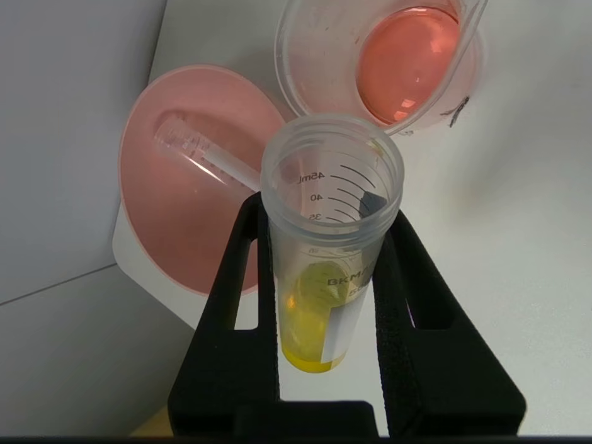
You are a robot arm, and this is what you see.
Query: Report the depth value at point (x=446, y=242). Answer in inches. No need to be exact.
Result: 11 in
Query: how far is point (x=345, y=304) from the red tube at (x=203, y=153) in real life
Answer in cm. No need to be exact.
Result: 20 cm
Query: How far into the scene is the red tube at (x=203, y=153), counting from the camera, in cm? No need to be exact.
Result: 29 cm
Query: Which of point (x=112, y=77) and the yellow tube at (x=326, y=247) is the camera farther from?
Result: point (x=112, y=77)
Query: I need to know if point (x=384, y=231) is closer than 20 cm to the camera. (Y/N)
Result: Y
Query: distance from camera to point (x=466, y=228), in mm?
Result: 266 mm
